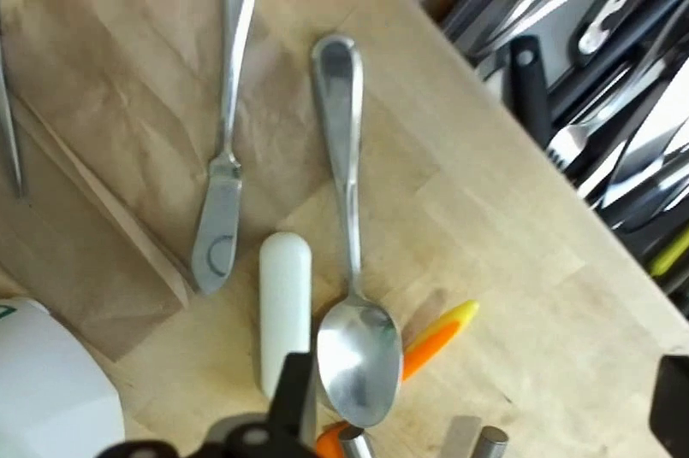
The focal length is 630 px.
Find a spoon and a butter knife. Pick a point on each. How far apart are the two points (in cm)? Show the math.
Spoon: at (359, 347), depth ≈ 39.1 cm
Butter knife: at (215, 242), depth ≈ 36.1 cm
Gap across the image ≈ 10.4 cm
Depth gap = 39.1 - 36.1 = 3.0 cm
Distance = √(gap across the image² + depth gap²) = √(10.4² + 3.0²) = 10.8 cm
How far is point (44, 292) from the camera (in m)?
0.382
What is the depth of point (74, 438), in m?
0.341
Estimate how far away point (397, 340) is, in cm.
38.9
